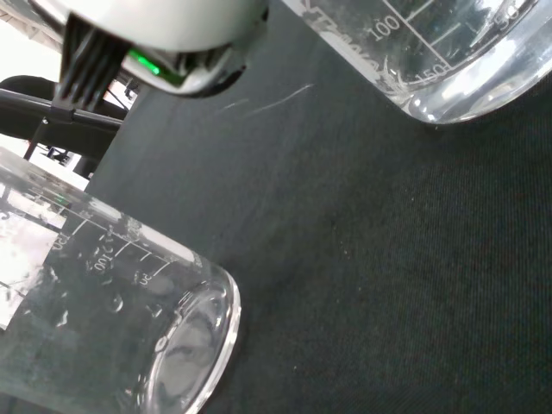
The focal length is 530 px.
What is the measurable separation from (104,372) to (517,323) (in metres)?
0.116

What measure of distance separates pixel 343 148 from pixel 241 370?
8.5 centimetres

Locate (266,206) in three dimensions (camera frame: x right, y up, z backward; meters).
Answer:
(-0.005, 0.001, -0.216)

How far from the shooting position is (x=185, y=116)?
43.6 cm

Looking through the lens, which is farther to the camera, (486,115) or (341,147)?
(341,147)

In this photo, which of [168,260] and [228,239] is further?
[228,239]

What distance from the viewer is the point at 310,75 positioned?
0.258m

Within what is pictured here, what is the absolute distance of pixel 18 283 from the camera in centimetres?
14.2

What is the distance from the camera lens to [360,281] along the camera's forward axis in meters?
0.143

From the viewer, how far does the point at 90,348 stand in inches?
6.06

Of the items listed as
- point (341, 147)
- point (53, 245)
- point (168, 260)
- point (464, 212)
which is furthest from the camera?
point (341, 147)

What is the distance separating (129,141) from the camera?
23.47 inches

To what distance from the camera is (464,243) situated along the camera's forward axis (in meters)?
0.121

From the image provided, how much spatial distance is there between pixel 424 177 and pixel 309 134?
84 mm

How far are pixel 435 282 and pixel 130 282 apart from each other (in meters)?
0.090

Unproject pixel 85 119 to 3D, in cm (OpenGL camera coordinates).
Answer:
(-27.7, 12.8, -76.4)

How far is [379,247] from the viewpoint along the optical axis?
0.145m

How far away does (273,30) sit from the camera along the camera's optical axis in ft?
1.191

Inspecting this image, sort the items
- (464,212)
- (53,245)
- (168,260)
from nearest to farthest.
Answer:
(464,212) < (53,245) < (168,260)

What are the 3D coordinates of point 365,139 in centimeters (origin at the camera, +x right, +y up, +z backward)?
(3.0, 2.4, -18.2)

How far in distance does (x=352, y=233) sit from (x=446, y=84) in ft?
0.161

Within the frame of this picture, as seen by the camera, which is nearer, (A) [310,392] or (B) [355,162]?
(A) [310,392]

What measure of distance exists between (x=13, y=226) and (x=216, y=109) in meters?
0.242
